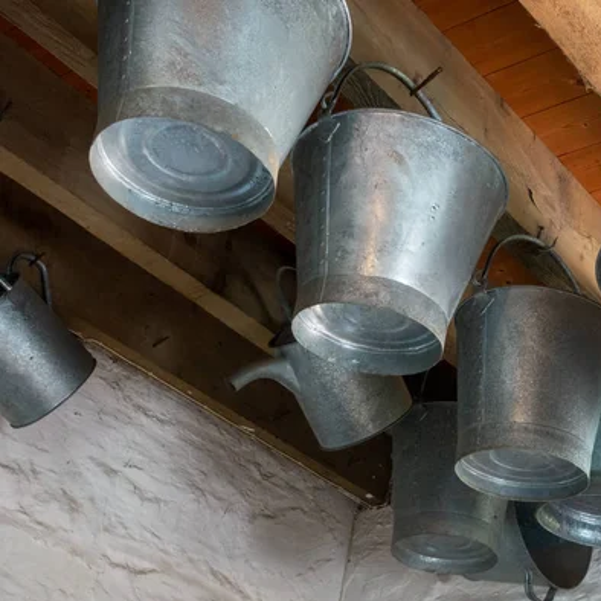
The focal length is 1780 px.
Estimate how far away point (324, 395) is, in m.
2.741
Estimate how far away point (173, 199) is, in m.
2.166
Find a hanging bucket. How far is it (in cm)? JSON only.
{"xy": [388, 232], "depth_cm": 218.6}
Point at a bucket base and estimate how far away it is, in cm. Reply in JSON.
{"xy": [180, 174], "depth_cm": 215.0}
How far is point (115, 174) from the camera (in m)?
2.131
